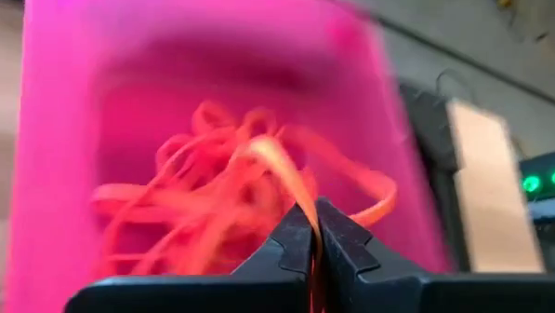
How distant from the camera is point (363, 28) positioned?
146 millimetres

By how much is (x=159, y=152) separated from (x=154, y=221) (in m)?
0.033

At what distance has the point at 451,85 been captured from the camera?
1889 mm

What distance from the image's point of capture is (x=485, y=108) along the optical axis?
196.7 centimetres

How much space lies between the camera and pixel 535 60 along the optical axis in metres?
2.556

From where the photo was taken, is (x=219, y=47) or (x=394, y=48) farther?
(x=394, y=48)

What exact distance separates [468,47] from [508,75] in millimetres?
445

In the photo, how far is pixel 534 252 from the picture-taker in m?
0.239

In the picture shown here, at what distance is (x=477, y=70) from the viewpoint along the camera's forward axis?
2.089 m

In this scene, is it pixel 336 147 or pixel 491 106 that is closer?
pixel 336 147

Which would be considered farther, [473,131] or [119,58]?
[473,131]

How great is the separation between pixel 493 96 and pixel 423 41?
0.669 meters

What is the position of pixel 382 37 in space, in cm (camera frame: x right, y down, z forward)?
(61.8, -69.6, 175.4)

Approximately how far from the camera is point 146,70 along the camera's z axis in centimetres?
15.0

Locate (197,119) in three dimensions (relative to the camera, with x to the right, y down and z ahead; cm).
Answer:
(-4.0, -1.8, 15.3)

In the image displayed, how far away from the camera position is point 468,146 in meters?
0.252
